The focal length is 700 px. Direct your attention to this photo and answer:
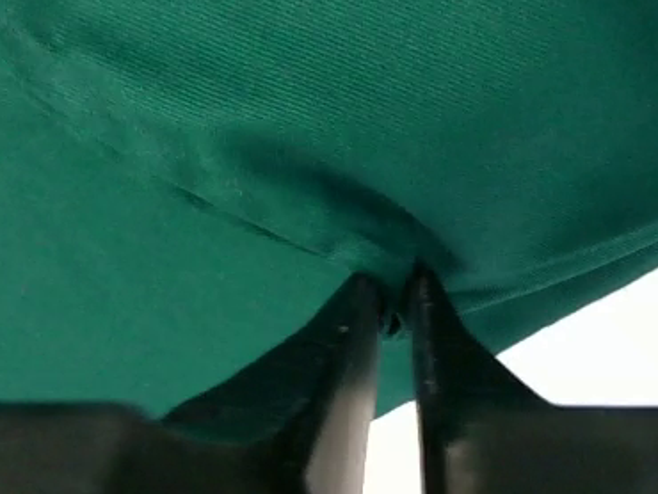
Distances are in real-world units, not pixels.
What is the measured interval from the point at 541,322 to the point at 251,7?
3.67 inches

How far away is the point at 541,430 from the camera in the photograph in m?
0.033

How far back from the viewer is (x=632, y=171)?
12.0cm

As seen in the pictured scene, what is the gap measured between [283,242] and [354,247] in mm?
20

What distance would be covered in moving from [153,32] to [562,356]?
11.7 cm

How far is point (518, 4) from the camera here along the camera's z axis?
0.104 m

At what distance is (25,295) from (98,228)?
0.038 m

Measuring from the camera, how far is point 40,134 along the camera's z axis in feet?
0.492

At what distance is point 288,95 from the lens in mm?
122

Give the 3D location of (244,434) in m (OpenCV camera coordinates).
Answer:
(-0.008, 0.017, 0.067)

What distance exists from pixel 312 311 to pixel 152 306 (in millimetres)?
41

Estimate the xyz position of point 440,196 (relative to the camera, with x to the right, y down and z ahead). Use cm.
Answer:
(2.1, -1.0, 13.3)

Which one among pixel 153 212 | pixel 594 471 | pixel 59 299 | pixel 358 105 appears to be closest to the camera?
pixel 594 471

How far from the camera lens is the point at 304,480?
74 millimetres

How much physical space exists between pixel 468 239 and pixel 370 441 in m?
0.096

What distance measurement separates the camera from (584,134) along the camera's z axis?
0.117 meters

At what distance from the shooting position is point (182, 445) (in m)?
0.044

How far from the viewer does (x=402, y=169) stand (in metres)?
0.129

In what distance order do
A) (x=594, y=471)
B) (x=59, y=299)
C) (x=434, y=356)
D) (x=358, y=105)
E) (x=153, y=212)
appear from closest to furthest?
(x=594, y=471) < (x=434, y=356) < (x=358, y=105) < (x=153, y=212) < (x=59, y=299)

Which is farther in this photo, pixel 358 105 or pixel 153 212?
pixel 153 212

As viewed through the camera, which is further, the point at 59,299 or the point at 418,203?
the point at 59,299

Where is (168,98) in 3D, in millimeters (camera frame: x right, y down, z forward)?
(-28, -26, 125)

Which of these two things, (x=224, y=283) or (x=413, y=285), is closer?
(x=413, y=285)
